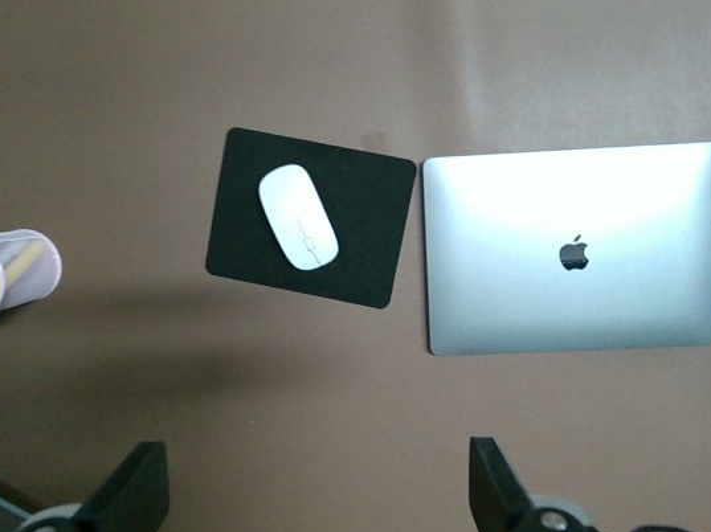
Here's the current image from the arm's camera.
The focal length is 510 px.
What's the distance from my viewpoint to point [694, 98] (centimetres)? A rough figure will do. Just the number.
51
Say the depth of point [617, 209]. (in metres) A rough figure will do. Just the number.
0.53
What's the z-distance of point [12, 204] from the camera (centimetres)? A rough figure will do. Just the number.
57
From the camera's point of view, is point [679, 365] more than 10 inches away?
Yes
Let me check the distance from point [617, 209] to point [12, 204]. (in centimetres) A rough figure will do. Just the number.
66
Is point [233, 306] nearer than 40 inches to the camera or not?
Yes
